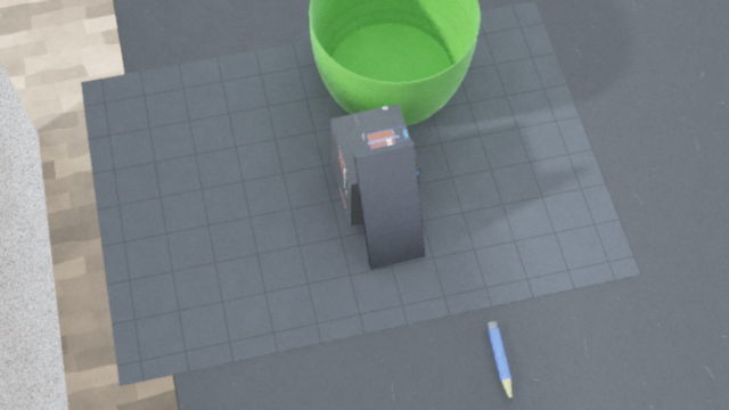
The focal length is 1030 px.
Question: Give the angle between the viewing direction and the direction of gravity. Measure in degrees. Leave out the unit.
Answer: 28

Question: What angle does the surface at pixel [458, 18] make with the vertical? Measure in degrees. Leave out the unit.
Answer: 8

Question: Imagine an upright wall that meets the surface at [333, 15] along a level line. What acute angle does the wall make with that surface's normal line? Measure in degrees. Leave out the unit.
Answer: 79

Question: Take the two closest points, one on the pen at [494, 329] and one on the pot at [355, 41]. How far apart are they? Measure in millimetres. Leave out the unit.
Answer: 255

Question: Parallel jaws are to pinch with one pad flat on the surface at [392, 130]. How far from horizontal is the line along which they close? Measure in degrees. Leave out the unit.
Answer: 90

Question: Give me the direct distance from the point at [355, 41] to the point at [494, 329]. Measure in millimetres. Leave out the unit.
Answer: 414

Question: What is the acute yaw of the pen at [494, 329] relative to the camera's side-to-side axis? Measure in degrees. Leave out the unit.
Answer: 80

